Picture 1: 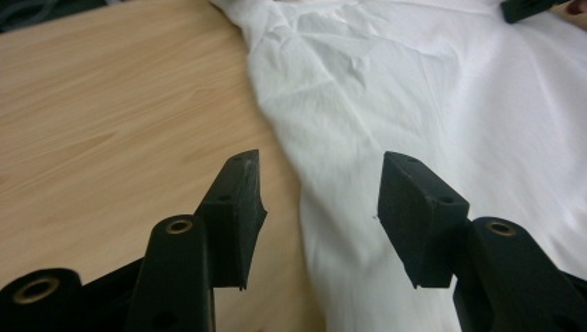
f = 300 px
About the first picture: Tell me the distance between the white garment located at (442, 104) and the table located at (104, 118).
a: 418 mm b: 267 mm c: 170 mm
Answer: b
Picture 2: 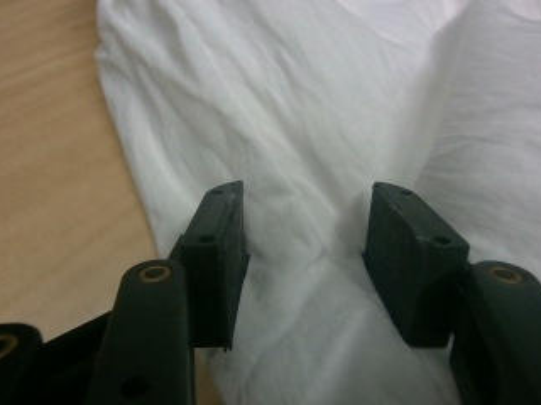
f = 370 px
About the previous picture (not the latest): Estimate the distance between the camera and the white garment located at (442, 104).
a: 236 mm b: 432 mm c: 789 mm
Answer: a
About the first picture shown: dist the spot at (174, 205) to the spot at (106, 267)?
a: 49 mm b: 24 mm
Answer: a
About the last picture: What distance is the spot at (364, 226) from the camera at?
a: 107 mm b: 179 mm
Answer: a
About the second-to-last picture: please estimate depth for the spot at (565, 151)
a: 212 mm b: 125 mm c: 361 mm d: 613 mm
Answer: a
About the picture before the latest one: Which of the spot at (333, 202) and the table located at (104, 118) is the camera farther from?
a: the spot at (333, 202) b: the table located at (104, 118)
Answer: b
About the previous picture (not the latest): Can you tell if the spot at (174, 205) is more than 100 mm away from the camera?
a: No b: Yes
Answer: b
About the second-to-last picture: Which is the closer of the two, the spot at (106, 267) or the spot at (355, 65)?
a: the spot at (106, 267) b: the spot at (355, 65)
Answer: a
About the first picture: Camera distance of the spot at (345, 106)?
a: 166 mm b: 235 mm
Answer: b
